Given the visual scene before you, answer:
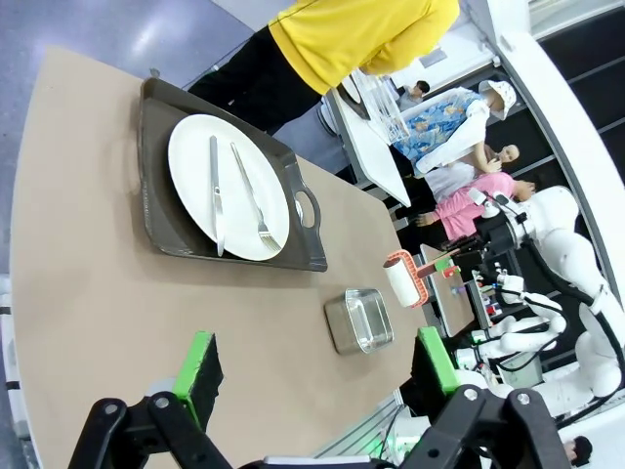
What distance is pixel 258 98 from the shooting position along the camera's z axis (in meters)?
1.145

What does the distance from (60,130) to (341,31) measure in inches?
34.44

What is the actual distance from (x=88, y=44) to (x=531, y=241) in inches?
77.54

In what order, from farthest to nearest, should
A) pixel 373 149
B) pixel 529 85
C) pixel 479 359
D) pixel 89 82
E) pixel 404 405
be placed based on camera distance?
pixel 529 85, pixel 479 359, pixel 373 149, pixel 404 405, pixel 89 82

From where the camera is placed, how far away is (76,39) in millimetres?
1259

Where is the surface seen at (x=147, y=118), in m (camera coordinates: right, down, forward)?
(-0.235, -0.174, 0.452)

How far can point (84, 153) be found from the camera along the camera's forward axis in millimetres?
349

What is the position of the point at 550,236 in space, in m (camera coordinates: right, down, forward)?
(0.489, -0.006, 0.615)

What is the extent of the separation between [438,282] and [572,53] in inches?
167.23

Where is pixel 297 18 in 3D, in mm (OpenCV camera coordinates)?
(-46, -685, 948)

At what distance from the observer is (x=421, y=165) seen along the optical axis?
203.0 centimetres

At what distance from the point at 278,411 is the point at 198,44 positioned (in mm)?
2451

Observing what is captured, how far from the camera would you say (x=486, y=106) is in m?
1.979

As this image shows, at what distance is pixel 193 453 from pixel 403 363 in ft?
2.904

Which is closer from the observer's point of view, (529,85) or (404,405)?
(404,405)

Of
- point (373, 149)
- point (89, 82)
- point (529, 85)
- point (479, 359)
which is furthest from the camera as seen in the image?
point (529, 85)

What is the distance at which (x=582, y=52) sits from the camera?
3.386 m

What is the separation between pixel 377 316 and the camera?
0.767 metres

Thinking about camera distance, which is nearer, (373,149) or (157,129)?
(157,129)

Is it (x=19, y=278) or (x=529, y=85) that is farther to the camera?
(x=529, y=85)

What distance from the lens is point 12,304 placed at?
0.748ft

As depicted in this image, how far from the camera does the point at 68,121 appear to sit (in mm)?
340

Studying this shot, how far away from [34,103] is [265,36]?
36.62 inches
